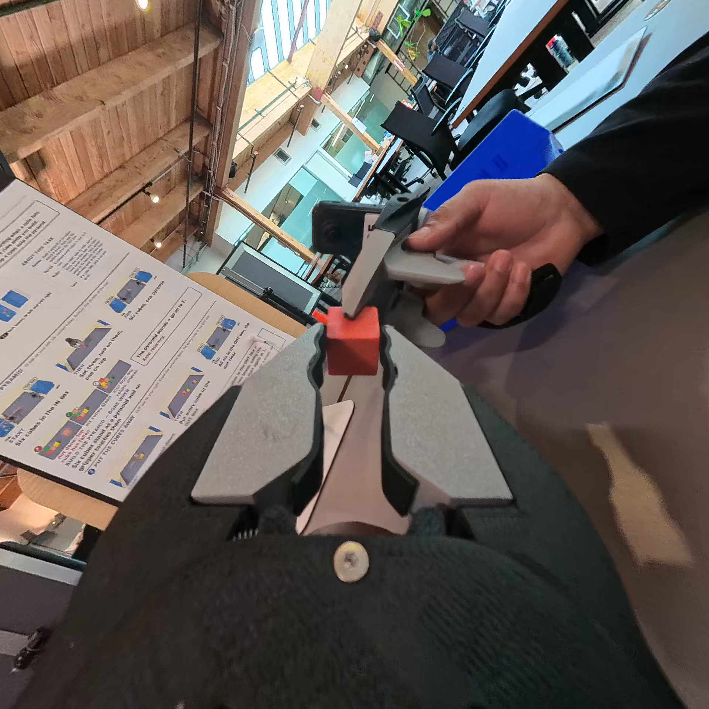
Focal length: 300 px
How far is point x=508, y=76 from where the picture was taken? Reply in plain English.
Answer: The depth of point x=508, y=76 is 136.4 centimeters.
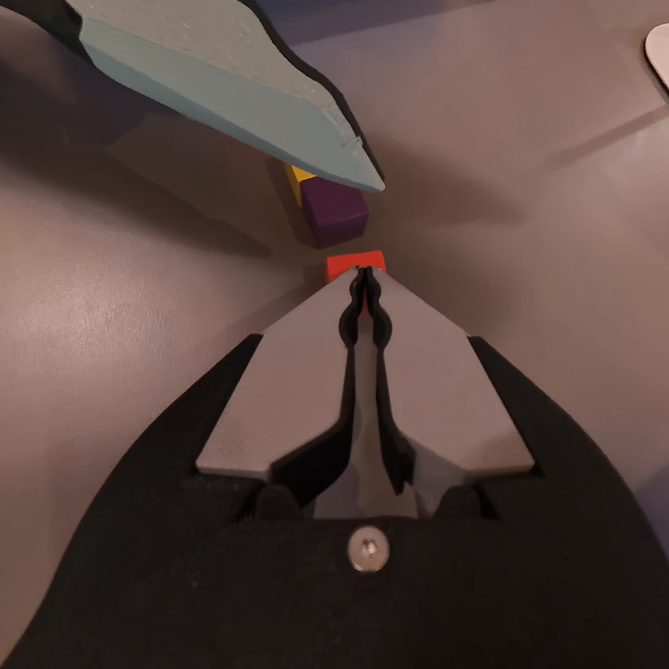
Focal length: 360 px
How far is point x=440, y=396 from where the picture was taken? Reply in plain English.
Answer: The depth of point x=440, y=396 is 7.8 centimeters.
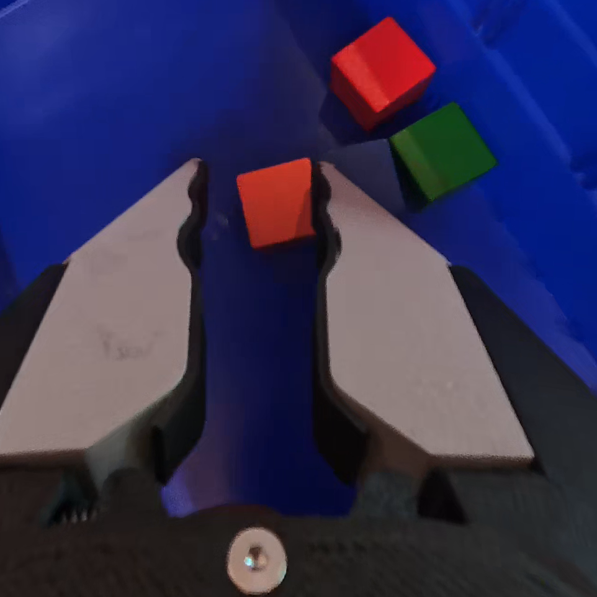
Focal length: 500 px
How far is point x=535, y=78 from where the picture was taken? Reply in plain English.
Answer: The depth of point x=535, y=78 is 12.5 centimeters.
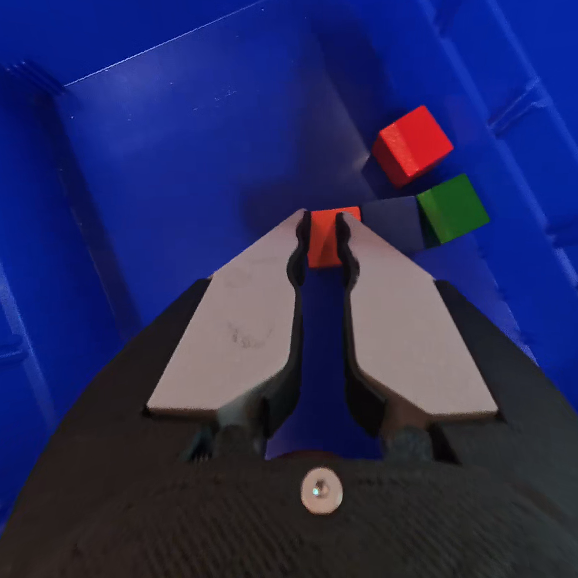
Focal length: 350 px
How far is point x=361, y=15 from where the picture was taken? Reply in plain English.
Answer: The depth of point x=361, y=15 is 17.0 centimeters.
